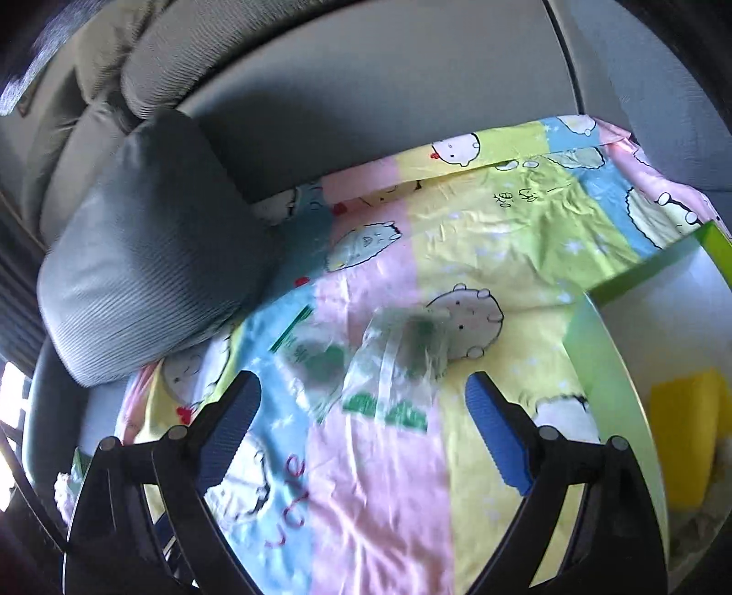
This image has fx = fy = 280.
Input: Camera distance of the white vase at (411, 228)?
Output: Not in the image
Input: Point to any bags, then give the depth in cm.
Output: (389, 361), 17.9 centimeters
